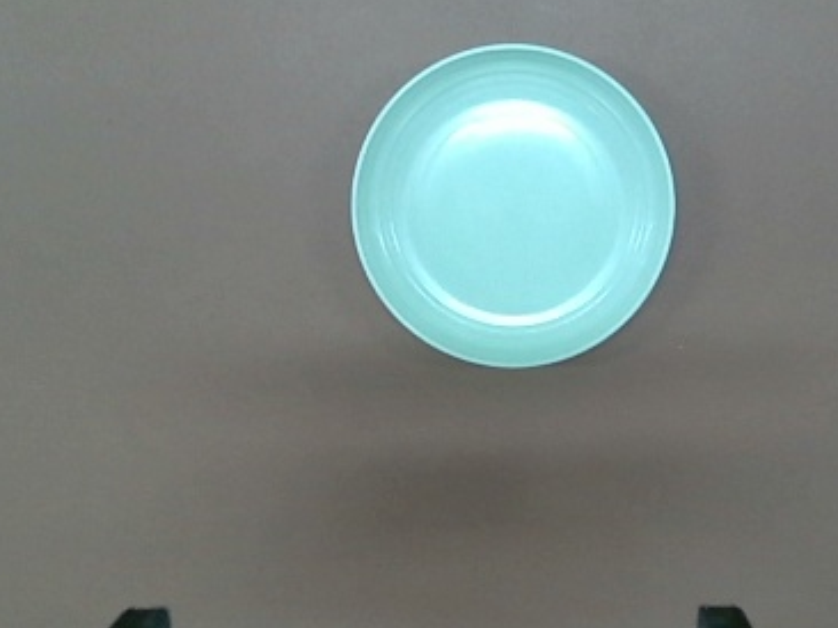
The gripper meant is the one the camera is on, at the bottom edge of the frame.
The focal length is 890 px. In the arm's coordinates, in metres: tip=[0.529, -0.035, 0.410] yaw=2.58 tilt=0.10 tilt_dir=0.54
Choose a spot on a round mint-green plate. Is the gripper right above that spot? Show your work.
Round mint-green plate: pixel (514, 177)
Where the gripper would land: (507, 271)
Offset right in the picture ≈ 0.005 m
Offset up in the picture ≈ 0.059 m
Picture right, in the arm's axes = (cos(yaw), sin(yaw)) = (cos(2.58), sin(2.58)) = (-0.846, 0.533)
Picture up, in the arm's axes = (-sin(yaw), cos(yaw)) = (-0.533, -0.846)
Move = offset right × picture right + offset up × picture up = 0.005 × (-0.846, 0.533) + 0.059 × (-0.533, -0.846) = (-0.036, -0.047) m
Target = tip + move = (0.529, -0.035) + (-0.036, -0.047) = (0.493, -0.082) m
Length of the move = √((-0.036)² + (-0.047)²) = 0.059 m
Lined up (within 0.02 m)? 0.059 ≥ 0.02, so no
